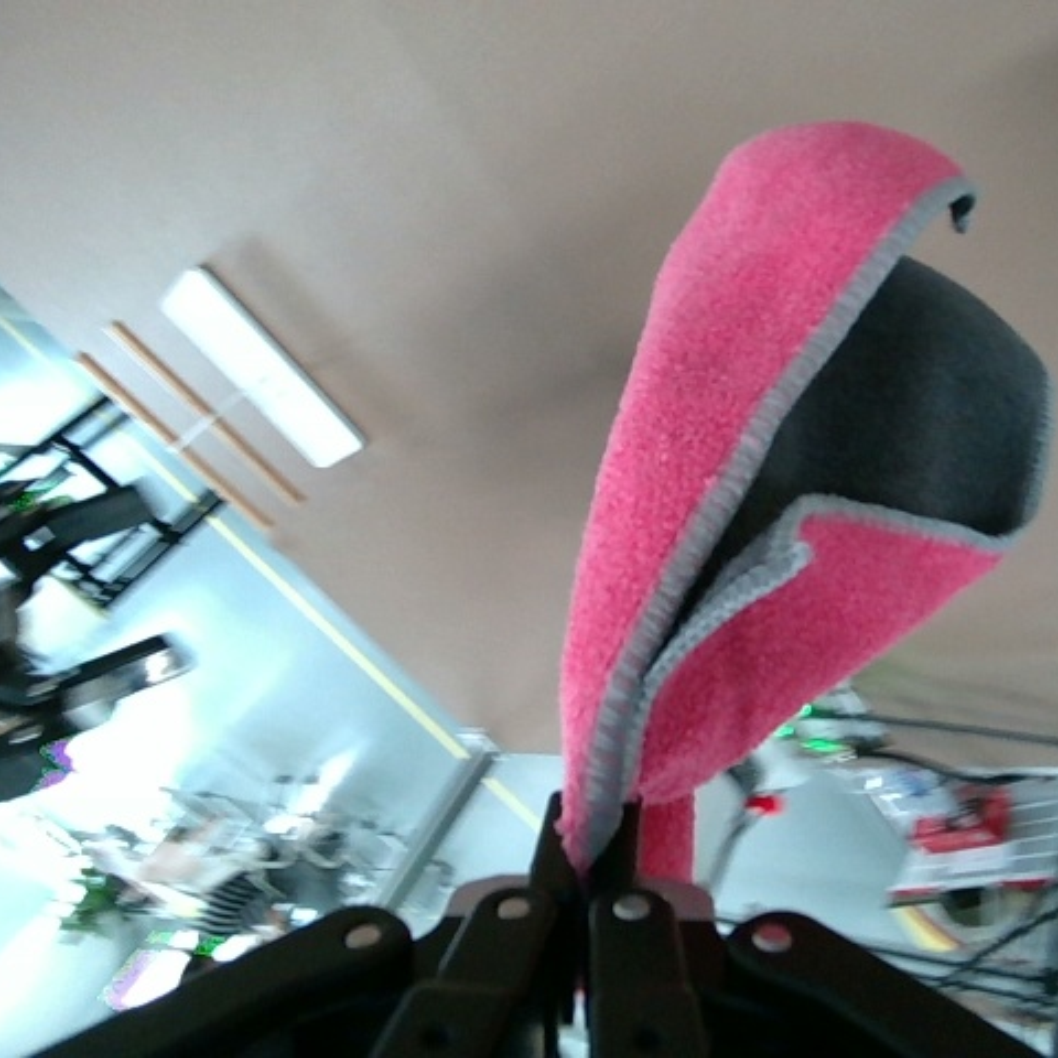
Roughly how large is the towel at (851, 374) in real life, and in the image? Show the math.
Physical size ≈ 12.7 cm
Edges: (734, 762), (922, 142)
Size in the image = √((922 - 734)² + (762 - 142)²) = 648 px
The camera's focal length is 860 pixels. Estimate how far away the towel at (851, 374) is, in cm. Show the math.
Depth = focal length × physical size / size in the image = 860 × 12.7 / 648 = 16.9 cm
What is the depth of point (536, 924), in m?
0.114
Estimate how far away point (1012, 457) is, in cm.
18.3
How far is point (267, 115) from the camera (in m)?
0.686
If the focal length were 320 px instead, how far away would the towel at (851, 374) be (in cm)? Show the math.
Depth = focal length × physical size / size in the image = 320 × 12.7 / 648 = 6.3 cm
